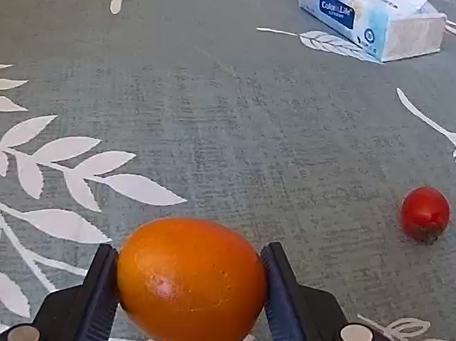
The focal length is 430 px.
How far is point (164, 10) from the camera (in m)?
0.373
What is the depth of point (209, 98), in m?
0.276
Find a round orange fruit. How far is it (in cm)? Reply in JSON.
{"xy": [191, 283], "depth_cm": 9.8}
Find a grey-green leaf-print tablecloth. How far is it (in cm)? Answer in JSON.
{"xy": [125, 77], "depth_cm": 29.0}
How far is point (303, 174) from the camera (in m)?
0.229
